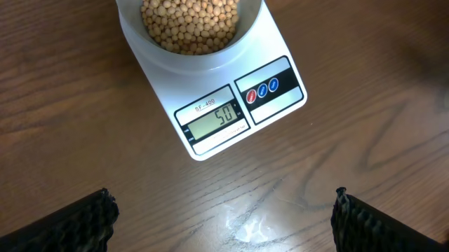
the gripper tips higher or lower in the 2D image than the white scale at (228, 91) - lower
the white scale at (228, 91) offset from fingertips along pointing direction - 167 millimeters
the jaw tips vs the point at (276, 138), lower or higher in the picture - lower
